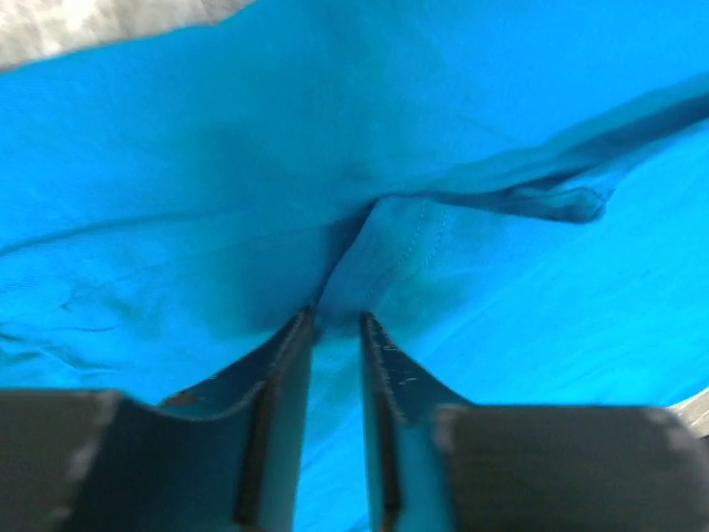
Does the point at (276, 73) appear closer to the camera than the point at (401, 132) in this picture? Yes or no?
Yes
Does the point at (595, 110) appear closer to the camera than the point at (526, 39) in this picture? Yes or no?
No
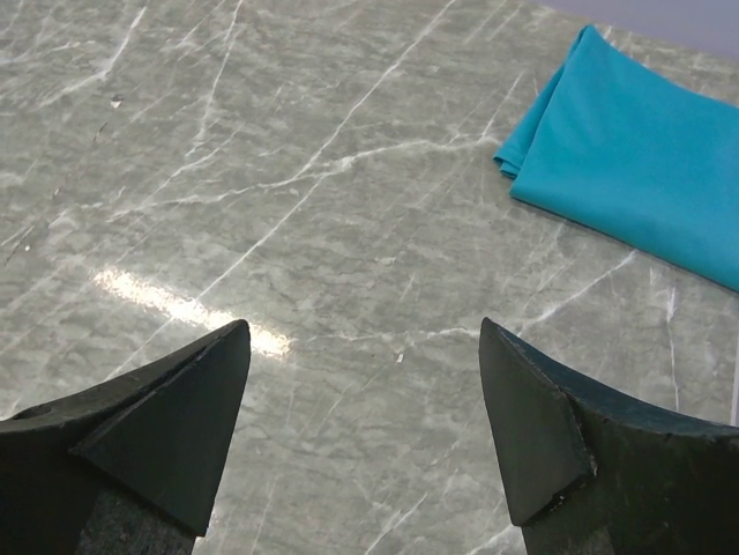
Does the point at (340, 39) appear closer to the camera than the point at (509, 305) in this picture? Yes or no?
No
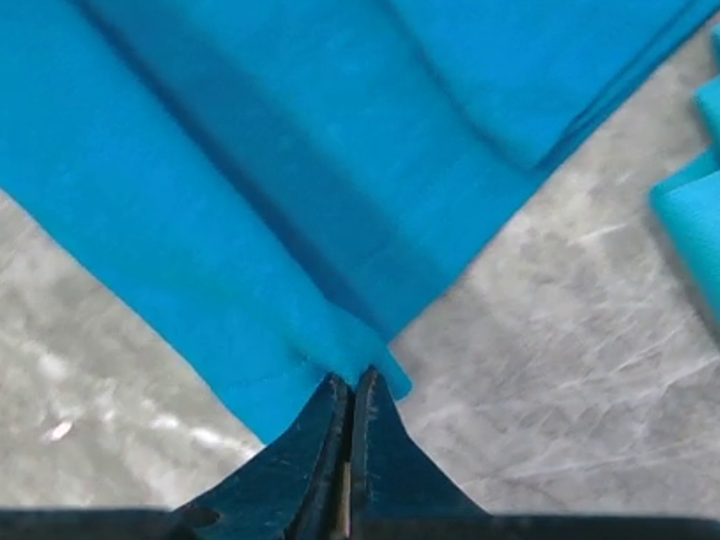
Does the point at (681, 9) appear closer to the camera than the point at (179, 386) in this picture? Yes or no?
Yes
